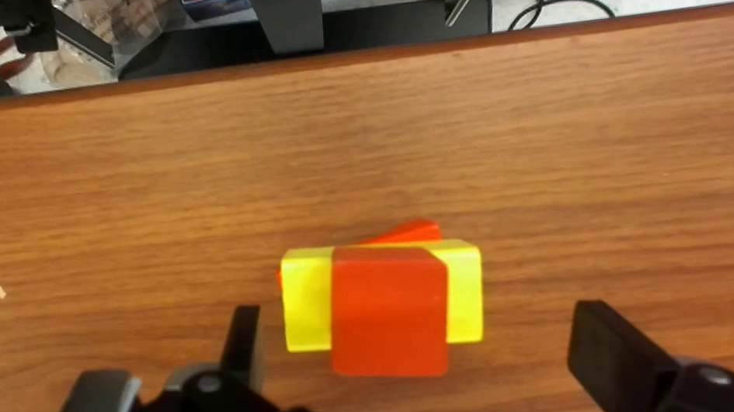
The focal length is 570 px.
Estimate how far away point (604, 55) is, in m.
0.220
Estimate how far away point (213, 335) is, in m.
0.238
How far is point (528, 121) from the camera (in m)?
0.224
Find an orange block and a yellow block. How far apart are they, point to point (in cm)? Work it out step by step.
Orange block: at (390, 280), depth: about 15.9 cm
Yellow block: at (307, 262), depth: about 17.8 cm
Offset across the image: about 2.4 cm
Depth offset = 17.8 - 15.9 = 1.9 cm
Distance = sqrt(offset across the image^2 + depth offset^2) = sqrt(2.4^2 + 1.9^2) = 3.1 cm
